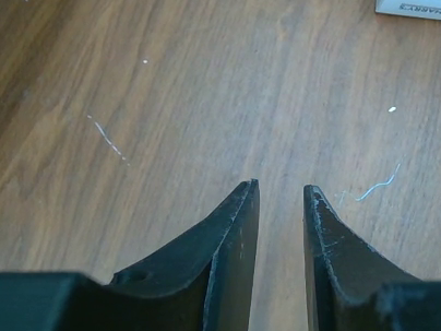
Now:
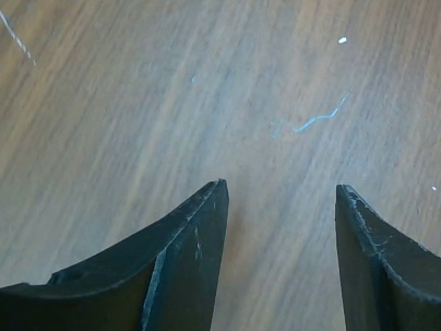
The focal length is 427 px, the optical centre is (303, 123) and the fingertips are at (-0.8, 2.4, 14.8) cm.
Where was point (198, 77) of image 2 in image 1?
[266, 160]
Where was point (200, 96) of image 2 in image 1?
[269, 177]
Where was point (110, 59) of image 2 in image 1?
[190, 153]
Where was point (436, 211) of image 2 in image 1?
out of view
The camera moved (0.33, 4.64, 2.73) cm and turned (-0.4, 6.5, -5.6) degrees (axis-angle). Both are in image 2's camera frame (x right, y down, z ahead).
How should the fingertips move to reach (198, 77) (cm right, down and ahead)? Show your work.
Match in image 1: (266, 160)
Lens distortion: small
Without the rotation = (266, 160) rotated by (0.4, -6.5, 5.6) degrees = (213, 151)
Disparity in y = 151 - 77 = 74 px
Pixels from centre = 151 - 123 = 28 px
Depth = (focal length × move down - pixels from centre × move ahead) / disparity = (427 × 4.64 - 28 × 2.73) / 74 = (1981.28 - 76.44) / 74 = 1904.84 / 74 = 25.7 cm
Right of the camera = (x - centre x) × depth / focal length = (198 - 303) × 25.7 / 427 = -6.3 cm
Down from the camera = (y - centre y) × depth / focal length = (77 - 123) × 25.7 / 427 = -2.8 cm
Offset = (right, down, depth) - fingertips = (-6.3, -2.8, 25.7) - (-0.8, 2.4, 14.8) = (-5.5, -5.2, 10.9) cm
Between the fingers? no
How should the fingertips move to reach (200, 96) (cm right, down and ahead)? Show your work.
Match in image 1: (269, 177)
Lens distortion: small
Without the rotation = (269, 177) rotated by (0.4, -6.5, 5.6) degrees = (215, 169)
Disparity in y = 169 - 96 = 73 px
Pixels from centre = 169 - 123 = 46 px
Depth = (focal length × move down - pixels from centre × move ahead) / disparity = (427 × 4.64 - 46 × 2.73) / 73 = (1981.28 - 125.58) / 73 = 1855.7 / 73 = 25.4 cm
Right of the camera = (x - centre x) × depth / focal length = (200 - 303) × 25.4 / 427 = -6.1 cm
Down from the camera = (y - centre y) × depth / focal length = (96 - 123) × 25.4 / 427 = -1.6 cm
Offset = (right, down, depth) - fingertips = (-6.1, -1.6, 25.4) - (-0.8, 2.4, 14.8) = (-5.3, -4.0, 10.6) cm
Between the fingers? no
